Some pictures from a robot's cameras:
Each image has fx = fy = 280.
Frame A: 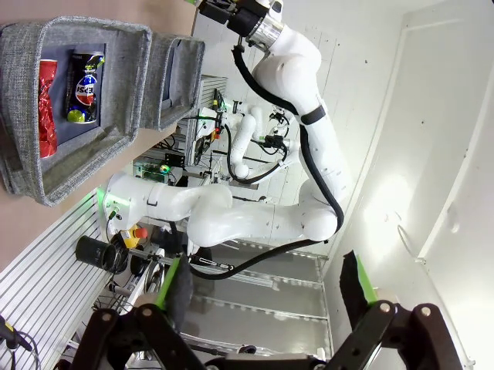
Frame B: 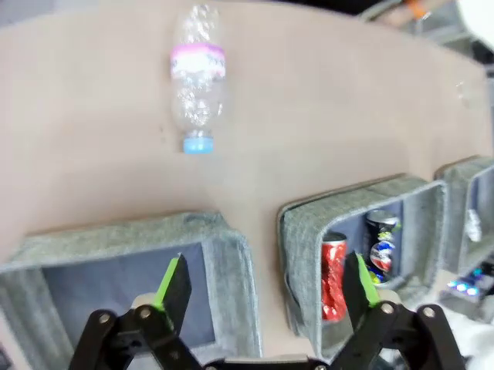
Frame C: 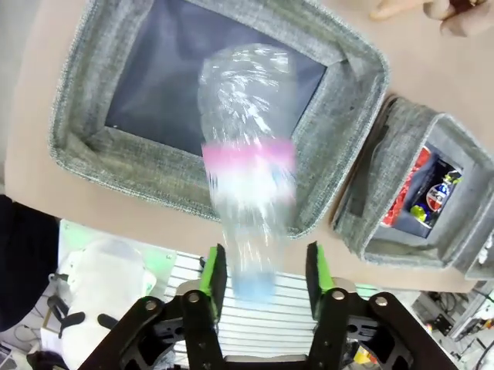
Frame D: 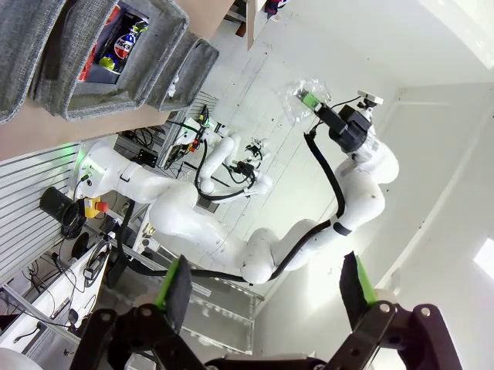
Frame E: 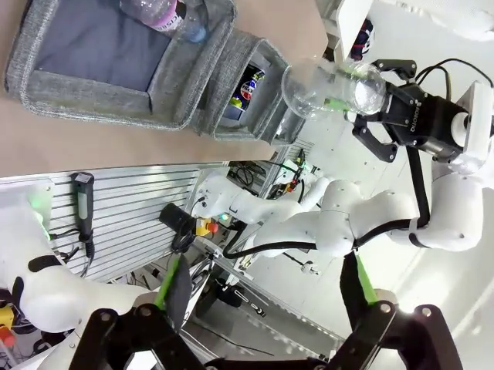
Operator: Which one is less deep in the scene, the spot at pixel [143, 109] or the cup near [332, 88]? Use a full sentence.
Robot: Of the cup near [332, 88] and the spot at pixel [143, 109], the one nearer the lens is the cup near [332, 88].
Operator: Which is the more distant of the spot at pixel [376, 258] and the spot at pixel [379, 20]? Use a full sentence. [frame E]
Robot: For the spot at pixel [376, 258] versus the spot at pixel [379, 20], the deeper object is the spot at pixel [376, 258].
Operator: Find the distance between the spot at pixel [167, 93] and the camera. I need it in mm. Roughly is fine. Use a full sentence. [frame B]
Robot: The z-distance from the camera to the spot at pixel [167, 93] is 302 mm.
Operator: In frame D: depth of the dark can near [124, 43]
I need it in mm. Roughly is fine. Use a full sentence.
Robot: The picture puts the dark can near [124, 43] at a depth of 393 mm.
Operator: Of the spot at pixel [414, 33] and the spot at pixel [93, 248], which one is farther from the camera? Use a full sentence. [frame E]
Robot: In terms of distance to the camera, between the spot at pixel [93, 248] and the spot at pixel [414, 33] the larger belongs to the spot at pixel [414, 33].
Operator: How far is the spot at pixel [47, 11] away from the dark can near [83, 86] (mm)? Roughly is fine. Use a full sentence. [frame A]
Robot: Measured point to point, the spot at pixel [47, 11] and the dark can near [83, 86] are 132 mm apart.
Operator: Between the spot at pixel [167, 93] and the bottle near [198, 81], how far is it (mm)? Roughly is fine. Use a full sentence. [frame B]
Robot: Measured point to point, the bottle near [198, 81] and the spot at pixel [167, 93] are 52 mm apart.
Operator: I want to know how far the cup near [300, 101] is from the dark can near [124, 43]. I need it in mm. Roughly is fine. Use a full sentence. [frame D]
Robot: Measured in 3D, the distance from the cup near [300, 101] to the dark can near [124, 43] is 365 mm.
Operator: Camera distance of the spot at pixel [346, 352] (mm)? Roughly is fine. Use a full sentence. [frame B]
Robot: The spot at pixel [346, 352] has a depth from the camera of 74 mm.
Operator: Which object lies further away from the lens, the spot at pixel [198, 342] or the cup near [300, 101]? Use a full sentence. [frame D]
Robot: Seen from the camera, of the spot at pixel [198, 342] and the cup near [300, 101] the further one is the spot at pixel [198, 342].
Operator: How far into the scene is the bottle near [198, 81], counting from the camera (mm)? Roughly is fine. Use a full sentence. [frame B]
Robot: The z-distance from the camera to the bottle near [198, 81] is 272 mm.
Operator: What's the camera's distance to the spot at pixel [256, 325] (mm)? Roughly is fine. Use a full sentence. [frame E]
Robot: The spot at pixel [256, 325] is at a depth of 3693 mm.
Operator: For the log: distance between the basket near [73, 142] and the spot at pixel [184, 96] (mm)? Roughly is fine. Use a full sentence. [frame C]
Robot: The straight-line distance between the basket near [73, 142] and the spot at pixel [184, 96] is 128 mm.
